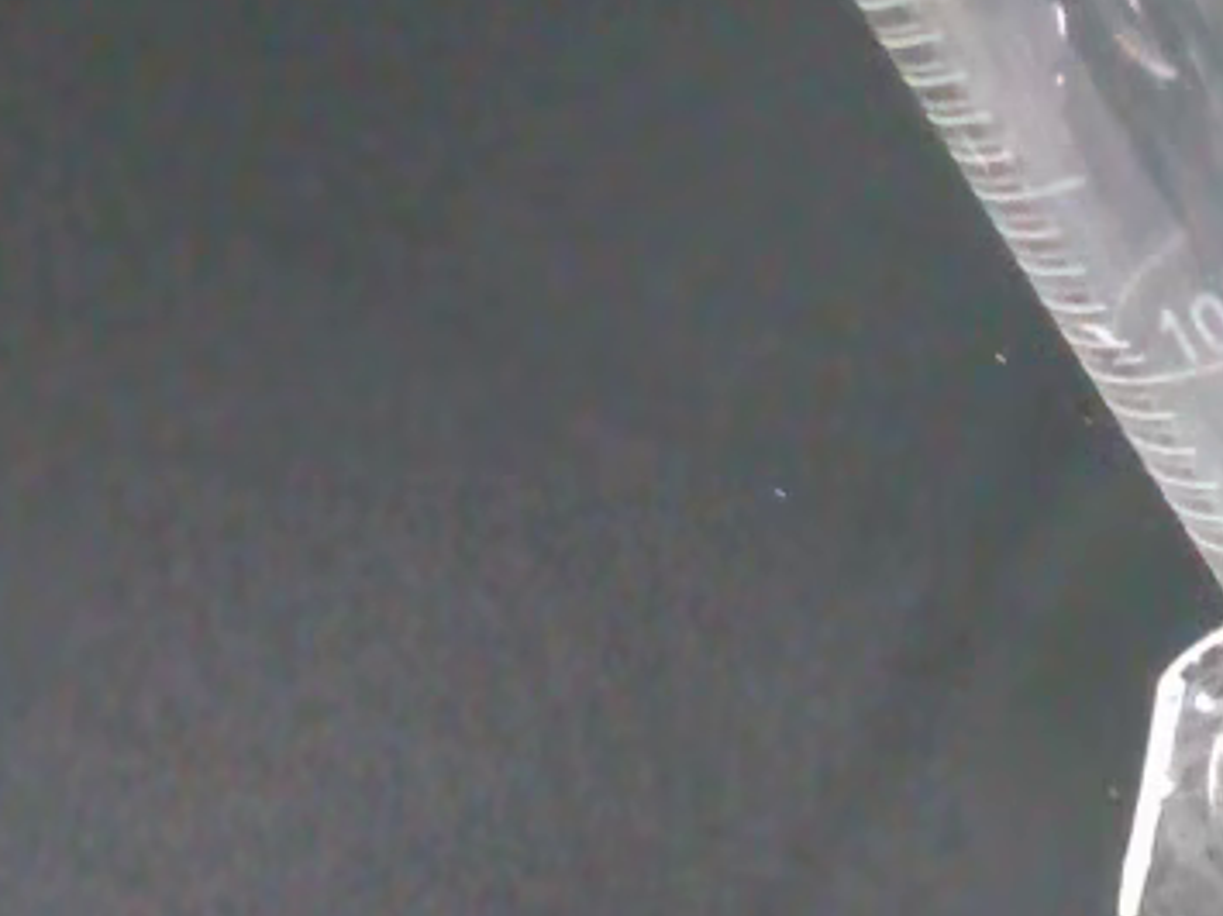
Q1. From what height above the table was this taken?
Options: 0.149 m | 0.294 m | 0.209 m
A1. 0.294 m

